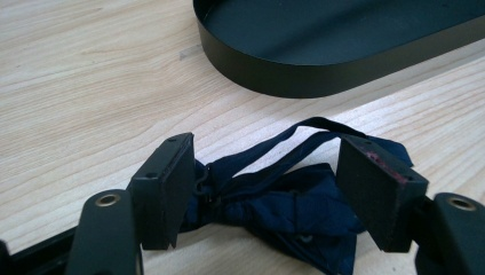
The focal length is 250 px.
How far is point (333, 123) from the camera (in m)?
0.131
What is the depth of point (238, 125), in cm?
15.9
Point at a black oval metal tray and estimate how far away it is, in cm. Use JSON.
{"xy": [319, 73], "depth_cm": 14.8}
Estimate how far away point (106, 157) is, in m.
0.150
